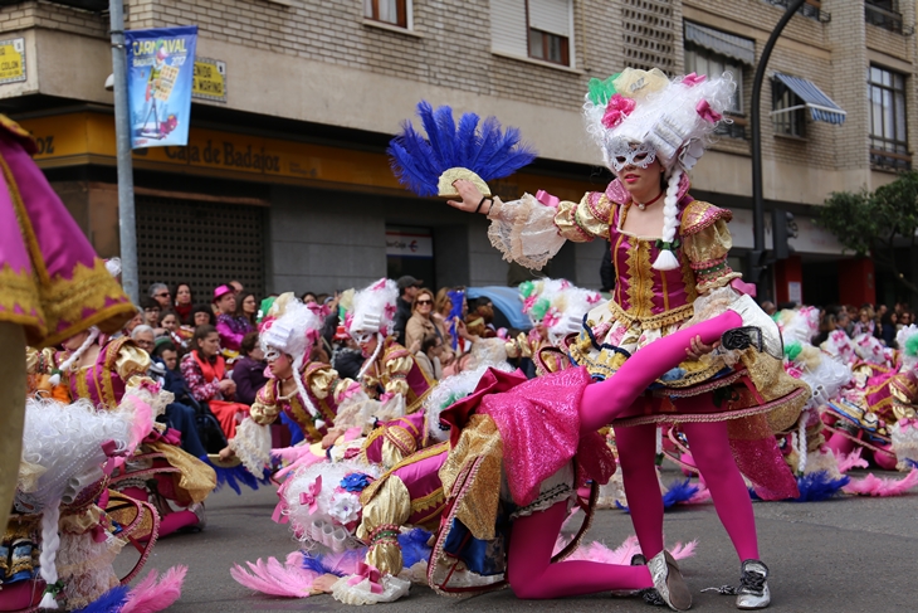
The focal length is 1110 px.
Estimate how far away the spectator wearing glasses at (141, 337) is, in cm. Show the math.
Edge pixels: (133, 328), (154, 348)
Physical span ~ 20.7 cm
Span in pixels = sqrt((154 - 133)**2 + (348 - 328)**2) = 29 px
Distance = focal length * physical span / span in pixels = 1110 * 20.7 / 29 = 792.3 cm
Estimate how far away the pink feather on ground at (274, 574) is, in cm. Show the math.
Edge pixels: (242, 585), (318, 572)
Physical span ~ 34.1 cm
Span in pixels = sqrt((318 - 242)**2 + (585 - 572)**2) = 77 px
Distance = focal length * physical span / span in pixels = 1110 * 34.1 / 77 = 491.6 cm
